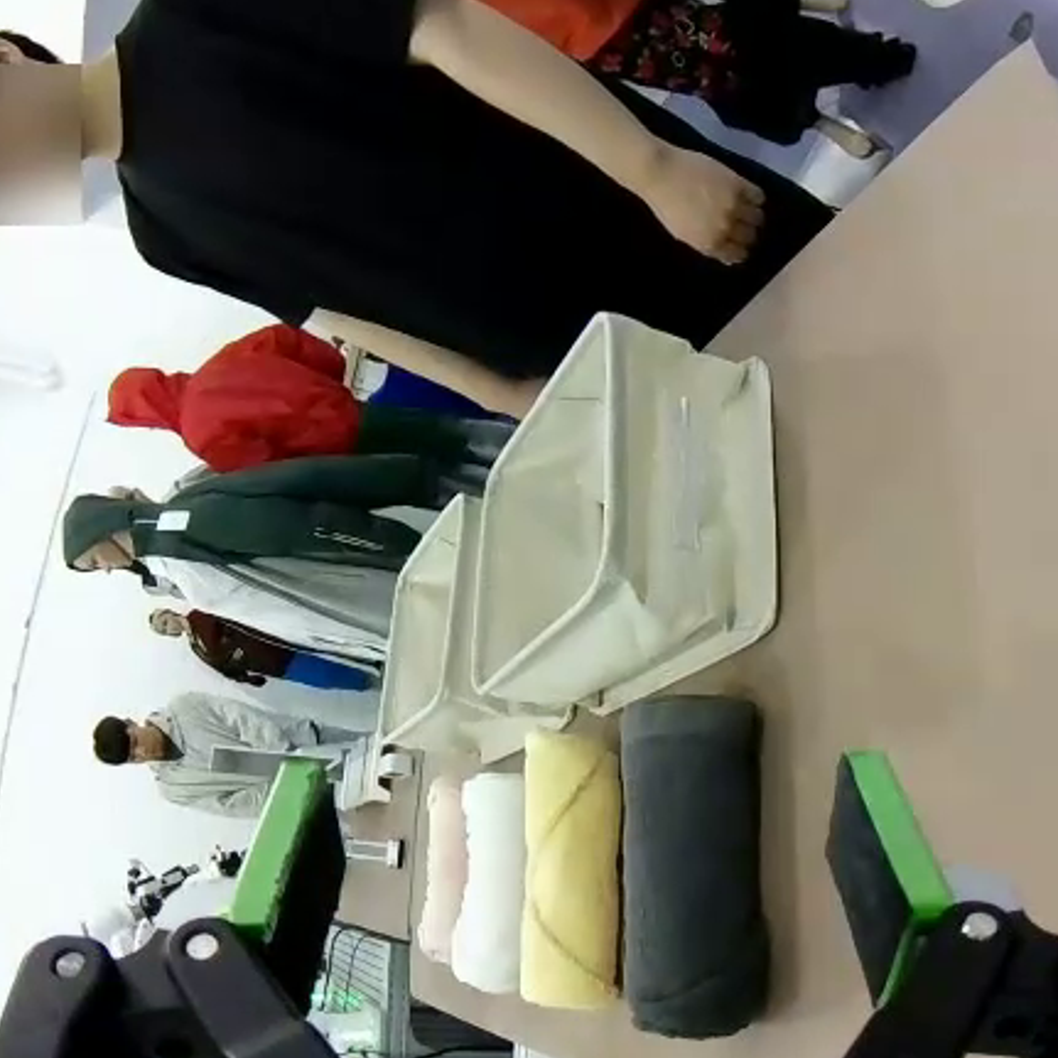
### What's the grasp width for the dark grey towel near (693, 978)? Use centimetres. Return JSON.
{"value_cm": 8.2}

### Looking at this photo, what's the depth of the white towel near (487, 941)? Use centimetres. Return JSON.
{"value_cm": 76.1}

